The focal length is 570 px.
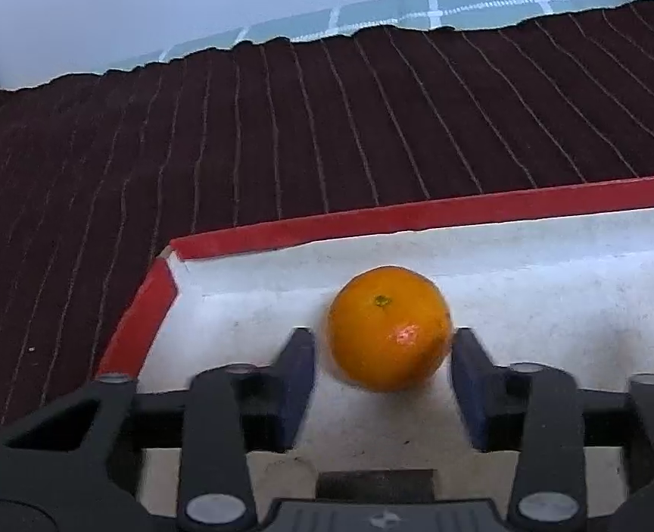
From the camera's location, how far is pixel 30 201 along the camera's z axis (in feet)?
1.209

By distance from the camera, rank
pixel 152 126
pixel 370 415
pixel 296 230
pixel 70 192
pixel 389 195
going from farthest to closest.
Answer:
pixel 152 126, pixel 70 192, pixel 389 195, pixel 296 230, pixel 370 415

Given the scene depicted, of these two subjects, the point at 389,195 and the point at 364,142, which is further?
the point at 364,142

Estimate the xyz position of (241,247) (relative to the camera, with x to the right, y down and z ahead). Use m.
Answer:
(-0.034, -0.007, 0.222)

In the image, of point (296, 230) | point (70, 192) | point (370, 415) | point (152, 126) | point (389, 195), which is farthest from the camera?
point (152, 126)

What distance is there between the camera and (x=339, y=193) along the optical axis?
0.918ft

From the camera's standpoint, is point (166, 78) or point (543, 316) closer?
point (543, 316)

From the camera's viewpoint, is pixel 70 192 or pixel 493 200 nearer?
pixel 493 200

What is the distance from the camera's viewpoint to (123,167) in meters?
0.358

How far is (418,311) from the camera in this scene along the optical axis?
178 millimetres

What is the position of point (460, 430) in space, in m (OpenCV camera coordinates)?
(0.042, 0.054, 0.175)

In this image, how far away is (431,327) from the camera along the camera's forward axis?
178mm

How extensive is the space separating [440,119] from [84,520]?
28.1 centimetres

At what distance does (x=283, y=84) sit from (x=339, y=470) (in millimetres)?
281

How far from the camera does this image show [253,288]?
234mm

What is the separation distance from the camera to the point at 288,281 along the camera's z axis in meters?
0.230

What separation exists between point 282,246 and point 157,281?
53mm

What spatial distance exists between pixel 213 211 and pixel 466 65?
18.1 centimetres

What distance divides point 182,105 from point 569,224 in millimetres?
302

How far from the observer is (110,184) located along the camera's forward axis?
0.348 meters

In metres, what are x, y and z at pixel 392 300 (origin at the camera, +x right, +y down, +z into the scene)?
(0.021, 0.011, 0.179)

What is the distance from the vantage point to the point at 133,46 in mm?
829

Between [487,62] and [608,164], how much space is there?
0.128m
